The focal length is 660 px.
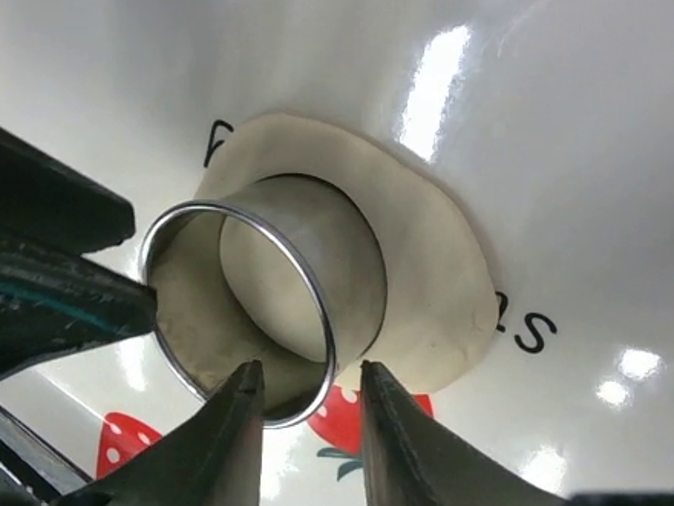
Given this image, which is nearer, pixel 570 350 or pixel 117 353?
pixel 570 350

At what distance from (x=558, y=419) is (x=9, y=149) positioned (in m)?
0.143

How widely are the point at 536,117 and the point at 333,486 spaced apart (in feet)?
0.442

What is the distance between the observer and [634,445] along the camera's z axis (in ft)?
0.512

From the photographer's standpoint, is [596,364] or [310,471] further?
[310,471]

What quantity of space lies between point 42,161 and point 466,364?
11.4 cm

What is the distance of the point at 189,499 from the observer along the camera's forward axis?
71mm

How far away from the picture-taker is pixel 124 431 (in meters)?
0.266

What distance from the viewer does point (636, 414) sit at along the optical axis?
6.04 inches

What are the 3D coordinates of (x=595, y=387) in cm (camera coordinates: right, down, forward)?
(6.1, 3.2, 15.6)

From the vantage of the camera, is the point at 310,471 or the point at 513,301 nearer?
the point at 513,301

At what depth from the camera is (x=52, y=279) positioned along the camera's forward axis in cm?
13.0

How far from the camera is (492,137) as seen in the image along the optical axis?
149 millimetres

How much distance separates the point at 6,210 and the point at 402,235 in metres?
0.094

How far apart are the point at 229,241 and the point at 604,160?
0.329ft

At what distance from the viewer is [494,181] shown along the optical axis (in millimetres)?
153

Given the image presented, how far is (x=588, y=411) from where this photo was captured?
15.9 centimetres

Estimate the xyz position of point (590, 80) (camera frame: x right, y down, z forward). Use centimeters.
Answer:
(5.1, -3.4, 13.6)

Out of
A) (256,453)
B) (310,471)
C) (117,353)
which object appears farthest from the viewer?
(117,353)

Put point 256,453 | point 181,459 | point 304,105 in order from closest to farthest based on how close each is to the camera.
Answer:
point 181,459 → point 256,453 → point 304,105

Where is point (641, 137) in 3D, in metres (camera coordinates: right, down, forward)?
(0.060, -0.023, 0.134)

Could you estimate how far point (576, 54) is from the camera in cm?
13.6

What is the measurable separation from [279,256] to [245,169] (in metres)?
0.026
